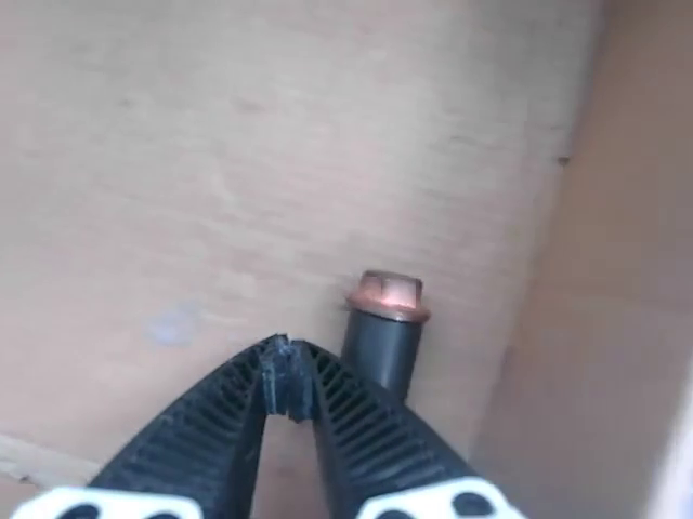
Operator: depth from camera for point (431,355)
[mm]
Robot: 137 mm
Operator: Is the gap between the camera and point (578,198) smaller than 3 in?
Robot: no
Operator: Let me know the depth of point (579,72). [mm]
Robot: 132 mm
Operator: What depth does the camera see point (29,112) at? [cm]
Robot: 14.2 cm
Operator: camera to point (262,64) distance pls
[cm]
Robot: 13.6 cm
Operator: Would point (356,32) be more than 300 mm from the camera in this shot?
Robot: no
